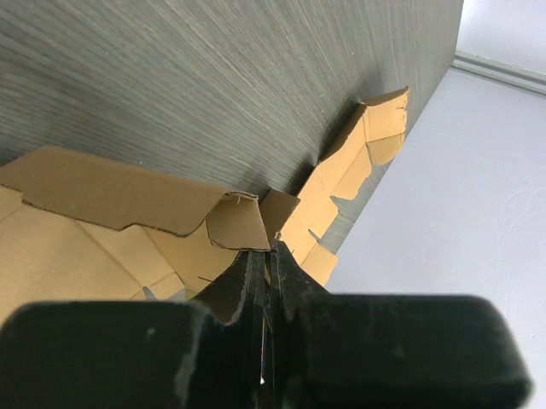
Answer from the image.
Measured from the camera, the spot at pixel column 262, row 210 is 336 millimeters away.
The estimated depth of the spot at pixel column 260, row 67 from the camera is 239 millimeters.
The estimated depth of the spot at pixel column 44, row 127 from the camera is 146 millimeters.
From where the picture was taken, the spot at pixel column 223, row 43 is about 202 millimeters away.
When the spot at pixel column 469, row 160 and the spot at pixel column 322, row 219 are compared by distance to the camera, the closer is the spot at pixel column 322, row 219.
The spot at pixel column 516, row 194 appears at a camera distance of 657 millimeters.
